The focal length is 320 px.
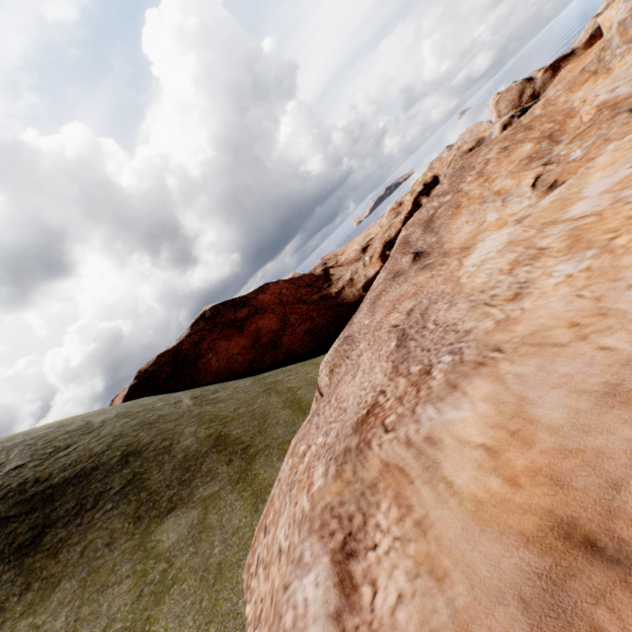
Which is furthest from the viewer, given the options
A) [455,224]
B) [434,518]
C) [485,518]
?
[455,224]

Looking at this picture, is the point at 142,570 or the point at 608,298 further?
the point at 142,570

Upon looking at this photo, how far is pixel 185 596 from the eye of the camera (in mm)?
7035

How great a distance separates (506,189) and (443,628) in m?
18.0

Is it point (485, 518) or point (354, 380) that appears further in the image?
point (354, 380)

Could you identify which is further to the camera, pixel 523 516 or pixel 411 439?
pixel 411 439

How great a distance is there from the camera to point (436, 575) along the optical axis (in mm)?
3457

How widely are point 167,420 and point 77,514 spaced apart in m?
5.03

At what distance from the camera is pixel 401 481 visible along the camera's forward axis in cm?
476

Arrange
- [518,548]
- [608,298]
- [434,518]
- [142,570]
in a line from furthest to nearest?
[142,570], [608,298], [434,518], [518,548]

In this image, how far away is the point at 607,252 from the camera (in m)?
6.03

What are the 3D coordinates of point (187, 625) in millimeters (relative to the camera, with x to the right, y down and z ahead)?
(-2576, 6188, 6316)

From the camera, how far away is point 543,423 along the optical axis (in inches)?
167

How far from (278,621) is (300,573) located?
0.59m

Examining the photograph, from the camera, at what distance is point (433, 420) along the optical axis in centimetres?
544

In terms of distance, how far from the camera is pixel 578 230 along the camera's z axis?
23.7ft

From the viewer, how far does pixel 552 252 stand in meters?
7.29

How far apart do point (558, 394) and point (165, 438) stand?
14.4 m

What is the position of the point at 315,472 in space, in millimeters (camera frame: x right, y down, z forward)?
(-9, 2993, 6043)

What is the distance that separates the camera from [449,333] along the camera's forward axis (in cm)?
757

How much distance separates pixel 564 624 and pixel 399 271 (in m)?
15.3

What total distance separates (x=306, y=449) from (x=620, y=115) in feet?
62.3

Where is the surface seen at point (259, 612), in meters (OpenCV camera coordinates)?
(-0.93, 4.87, 5.18)
